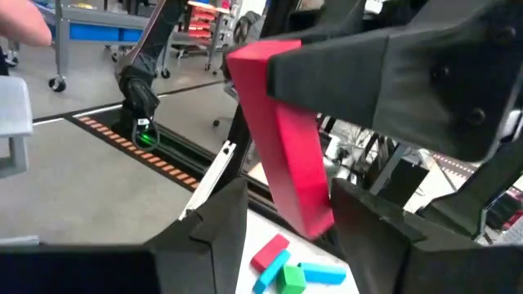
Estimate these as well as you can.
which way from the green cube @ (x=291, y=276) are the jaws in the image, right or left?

Left

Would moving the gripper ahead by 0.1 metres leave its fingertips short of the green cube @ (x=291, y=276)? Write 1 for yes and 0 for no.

1

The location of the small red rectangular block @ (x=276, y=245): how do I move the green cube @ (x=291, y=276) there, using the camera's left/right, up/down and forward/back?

Left 0.017 metres / up 0.022 metres / forward 0.055 metres

